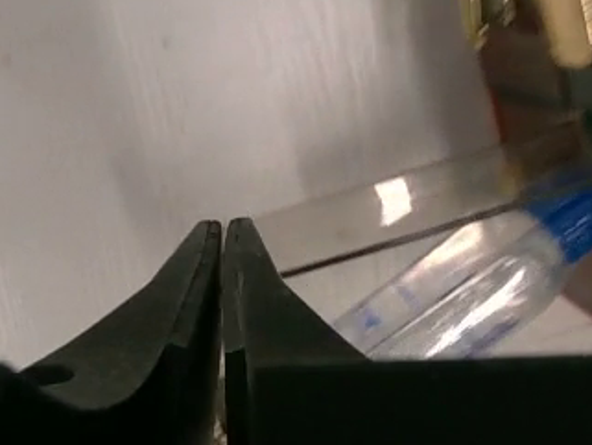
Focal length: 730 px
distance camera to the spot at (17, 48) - 278 millimetres
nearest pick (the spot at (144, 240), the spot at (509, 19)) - the spot at (509, 19)
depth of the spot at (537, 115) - 263 millimetres
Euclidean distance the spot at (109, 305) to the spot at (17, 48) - 214 millimetres
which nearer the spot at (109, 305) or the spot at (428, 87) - the spot at (109, 305)
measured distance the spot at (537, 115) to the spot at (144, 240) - 162 millimetres
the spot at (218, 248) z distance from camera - 139 millimetres
